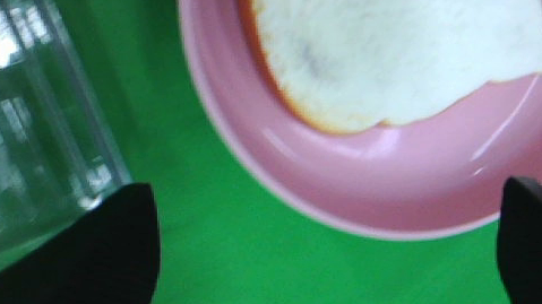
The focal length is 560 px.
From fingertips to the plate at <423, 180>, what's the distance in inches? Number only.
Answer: 5.7
